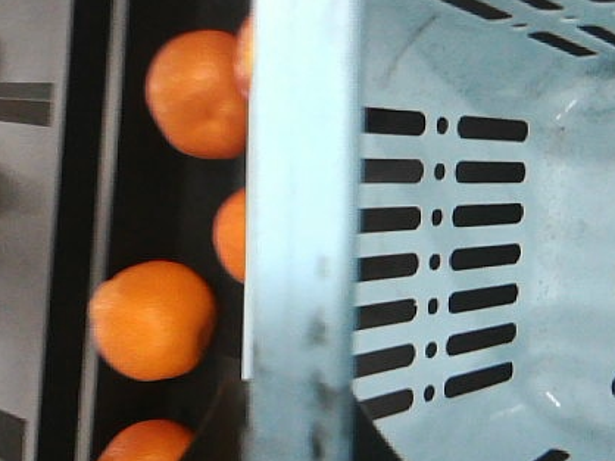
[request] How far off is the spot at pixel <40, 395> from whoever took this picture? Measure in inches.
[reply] ~26.3 in
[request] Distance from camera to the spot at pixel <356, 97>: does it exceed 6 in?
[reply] no
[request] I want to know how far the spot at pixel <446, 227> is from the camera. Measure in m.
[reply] ~0.277 m
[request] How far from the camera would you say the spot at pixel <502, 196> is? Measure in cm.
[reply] ~29.4 cm
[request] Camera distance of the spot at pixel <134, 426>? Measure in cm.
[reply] ~56.7 cm
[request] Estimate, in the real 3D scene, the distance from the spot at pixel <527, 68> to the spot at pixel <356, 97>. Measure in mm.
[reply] ~207 mm
